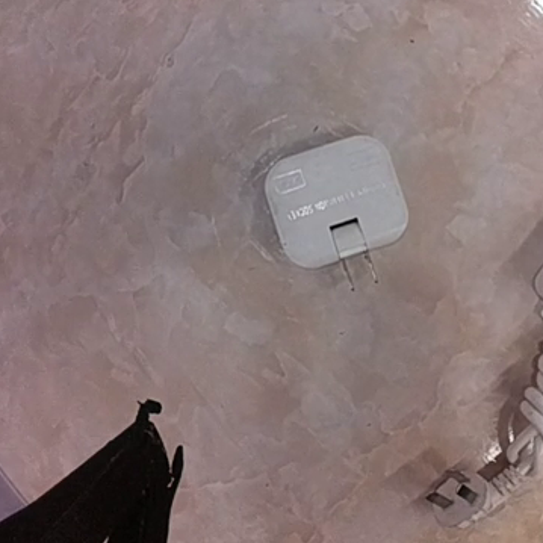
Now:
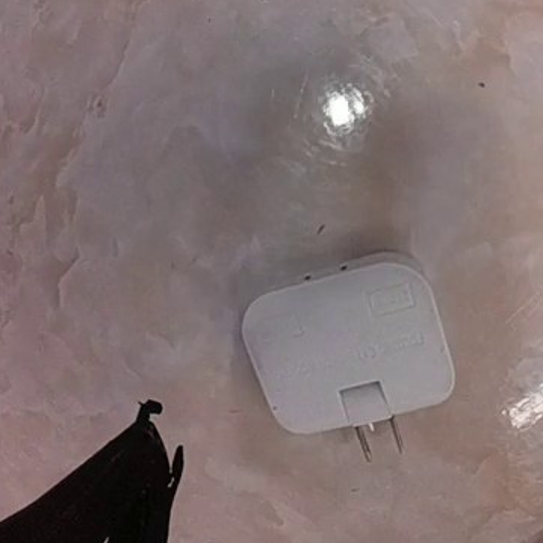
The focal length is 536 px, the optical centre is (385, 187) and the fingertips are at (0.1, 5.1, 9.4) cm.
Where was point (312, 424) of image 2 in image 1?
[311, 257]
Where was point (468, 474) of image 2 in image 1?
[427, 315]
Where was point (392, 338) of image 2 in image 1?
[365, 185]
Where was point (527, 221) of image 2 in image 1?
[447, 120]
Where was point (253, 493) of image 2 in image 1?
[262, 346]
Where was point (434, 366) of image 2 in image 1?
[394, 206]
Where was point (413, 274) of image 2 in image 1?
[376, 142]
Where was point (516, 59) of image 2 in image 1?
[432, 26]
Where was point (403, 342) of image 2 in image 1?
[372, 188]
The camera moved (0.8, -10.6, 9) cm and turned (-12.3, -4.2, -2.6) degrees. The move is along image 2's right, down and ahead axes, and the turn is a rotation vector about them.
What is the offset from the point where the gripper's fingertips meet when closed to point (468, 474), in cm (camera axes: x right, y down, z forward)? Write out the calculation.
Same point in image 1: (427, 315)
Lens distortion: too large to triangulate
Estimated depth ≈ 19.1 cm
Right of the camera ≈ 3.3 cm
Down from the camera ≈ 11.5 cm
Offset = (right, down, depth) − fingertips = (3.3, 11.5, 19.1) − (0.1, 5.1, 9.4) = (3.2, 6.4, 9.7) cm
Would the fingertips close on that exact spot? no
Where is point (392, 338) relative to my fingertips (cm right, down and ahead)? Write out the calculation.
Same point in image 1: (365, 185)
Lens distortion: small
Corrected for the turn = (365, 185) rotated by (12.3, 4.2, 2.6) degrees = (407, 68)
Parallax in y = 68 − 338 = -270 px
Pixels from centre = 68 − 187 = -119 px
Depth = (focal length × move down − pixels from centre × move ahead) / parallax = (536 × (-10.6) − (-119) × 9) / (-270) = (-5681.6 − (-1071)) / (-270) = -4610.6 / (-270) = 17.1 cm
Right of the camera ≈ 0.2 cm
Down from the camera ≈ 5.0 cm
Offset = (right, down, depth) − fingertips = (0.2, 5.0, 17.1) − (0.1, 5.1, 9.4) = (0.1, -0.1, 7.7) cm
Would the fingertips close on that exact spot? no
